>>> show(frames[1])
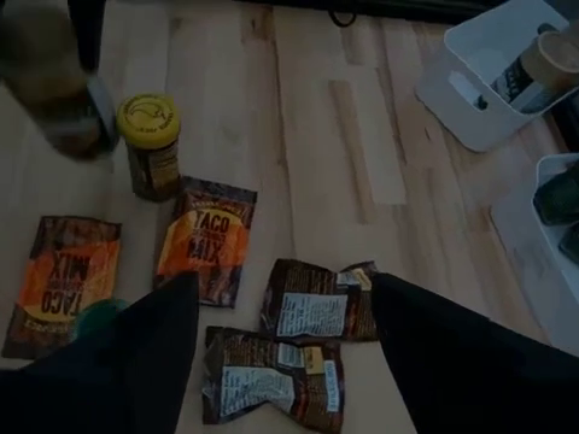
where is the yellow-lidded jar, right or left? left
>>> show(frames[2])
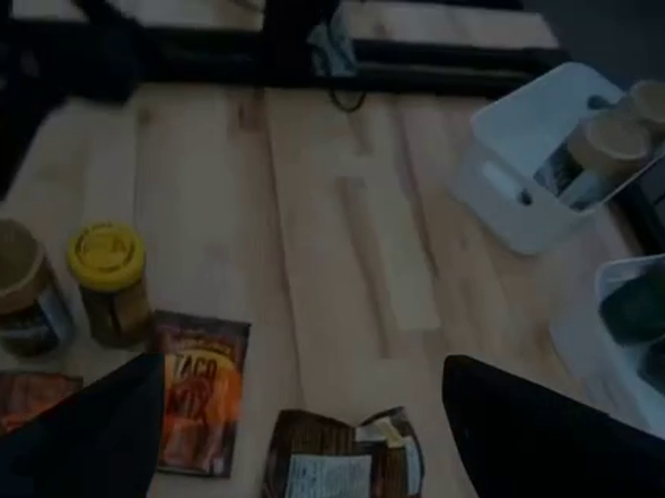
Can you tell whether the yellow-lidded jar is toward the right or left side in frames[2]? left
